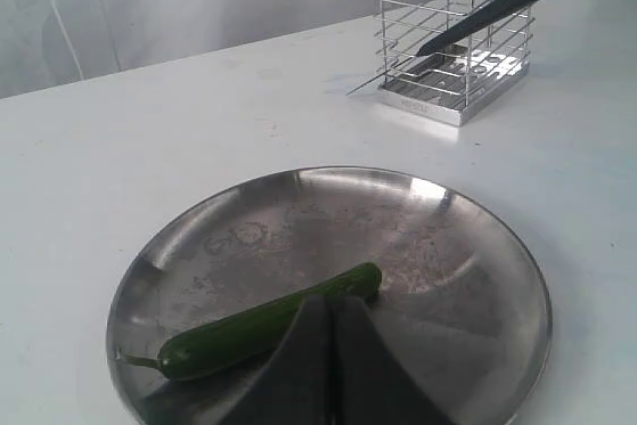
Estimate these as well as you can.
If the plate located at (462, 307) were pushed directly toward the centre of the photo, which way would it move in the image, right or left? left
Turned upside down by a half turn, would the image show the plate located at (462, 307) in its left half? yes
